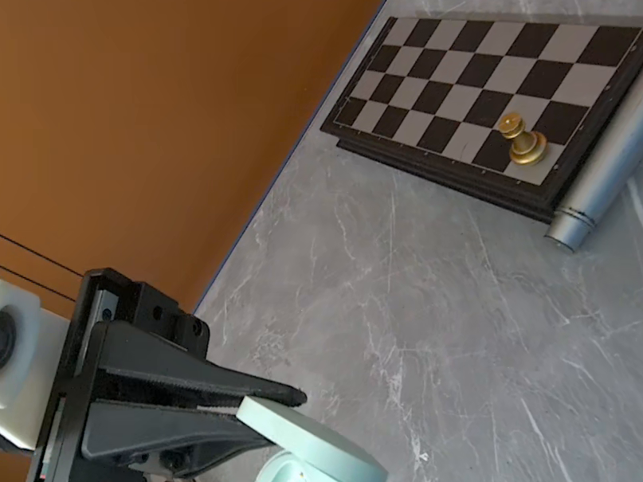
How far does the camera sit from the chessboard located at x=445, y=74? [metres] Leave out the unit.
0.564
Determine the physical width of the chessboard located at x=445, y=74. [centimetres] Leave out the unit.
16.8
